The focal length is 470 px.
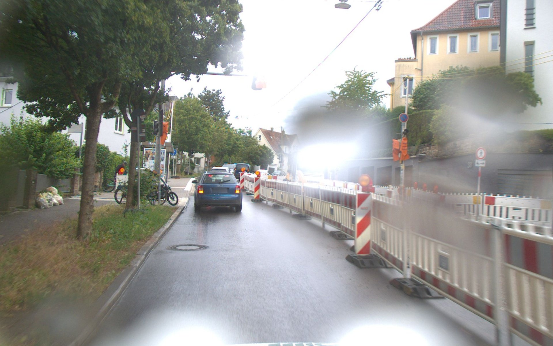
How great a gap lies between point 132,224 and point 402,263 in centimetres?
650

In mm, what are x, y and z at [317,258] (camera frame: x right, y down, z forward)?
(648, 1485, 8179)

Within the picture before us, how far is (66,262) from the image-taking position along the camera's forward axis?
6.58 m

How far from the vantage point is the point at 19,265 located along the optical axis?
19.2 feet

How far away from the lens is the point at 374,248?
795cm

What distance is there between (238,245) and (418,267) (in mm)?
4225

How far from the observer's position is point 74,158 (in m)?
21.6

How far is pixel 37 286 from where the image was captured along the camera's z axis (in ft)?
17.3

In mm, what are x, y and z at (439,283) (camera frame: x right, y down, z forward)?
(1906, 1297, 5594)

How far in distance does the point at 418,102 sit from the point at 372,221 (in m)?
28.2

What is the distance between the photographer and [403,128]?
21580 millimetres

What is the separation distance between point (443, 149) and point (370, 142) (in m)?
9.66

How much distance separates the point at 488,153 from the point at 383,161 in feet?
31.3

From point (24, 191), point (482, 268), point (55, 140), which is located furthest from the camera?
point (55, 140)

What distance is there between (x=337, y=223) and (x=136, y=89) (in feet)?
26.2

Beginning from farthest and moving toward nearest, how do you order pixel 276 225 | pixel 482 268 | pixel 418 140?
pixel 418 140 → pixel 276 225 → pixel 482 268

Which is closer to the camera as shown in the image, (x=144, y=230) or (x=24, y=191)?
(x=144, y=230)

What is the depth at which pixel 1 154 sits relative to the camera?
17.5m

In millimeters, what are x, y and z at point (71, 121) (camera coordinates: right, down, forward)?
(-6885, -1536, 15297)

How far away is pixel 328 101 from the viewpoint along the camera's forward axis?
61.7 meters

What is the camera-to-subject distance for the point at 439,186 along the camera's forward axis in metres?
18.9

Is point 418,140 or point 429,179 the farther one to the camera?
point 418,140
